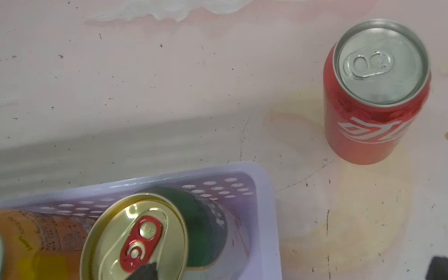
<question>Which of these is closer to the viewer: the dark green can at (x=124, y=237) or point (x=378, y=157)? Answer in JSON.</question>
<answer>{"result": "dark green can at (x=124, y=237)"}</answer>
<question>How much distance separates the camera from point (x=268, y=198) (cm)? Answer in JSON.</question>
<answer>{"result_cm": 18.8}</answer>
<question>How far off is point (x=78, y=68) from whoever took this picture (cm)? Answer in JSON.</question>
<answer>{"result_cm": 38.2}</answer>
<question>Please give distance of the dark green can at (x=124, y=237) from point (x=268, y=198). In cm, please. Answer in JSON.</question>
<answer>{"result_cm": 7.7}</answer>
<question>Find which of point (x=178, y=210) and point (x=357, y=177) lies farther from the camera. Answer in JSON.</question>
<answer>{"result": "point (x=357, y=177)"}</answer>
<question>Checking: how far is point (x=438, y=103) from my camera right now (cm)? Answer in JSON.</question>
<answer>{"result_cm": 24.2}</answer>
